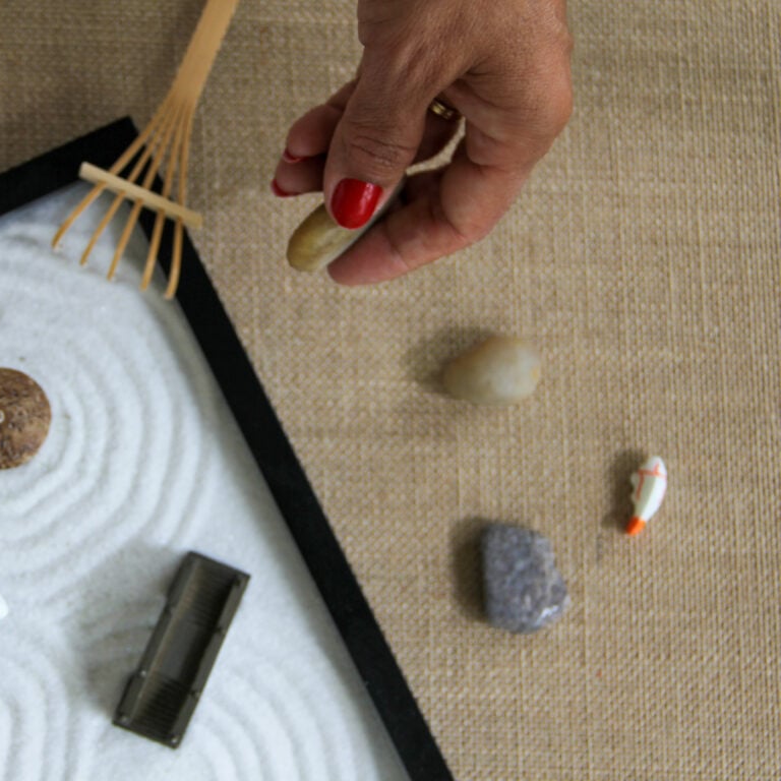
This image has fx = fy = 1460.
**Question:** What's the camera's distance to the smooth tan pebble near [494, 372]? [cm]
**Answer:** The camera is 39.5 cm from the smooth tan pebble near [494, 372].

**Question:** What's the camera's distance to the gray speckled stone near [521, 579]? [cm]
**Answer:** The camera is 39.5 cm from the gray speckled stone near [521, 579].

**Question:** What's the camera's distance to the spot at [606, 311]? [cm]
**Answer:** The camera is 41.3 cm from the spot at [606, 311].

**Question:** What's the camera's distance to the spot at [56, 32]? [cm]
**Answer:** The camera is 40.6 cm from the spot at [56, 32].

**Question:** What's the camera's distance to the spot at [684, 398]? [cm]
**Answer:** The camera is 41.2 cm from the spot at [684, 398].

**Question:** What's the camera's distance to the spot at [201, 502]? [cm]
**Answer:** The camera is 39.6 cm from the spot at [201, 502].

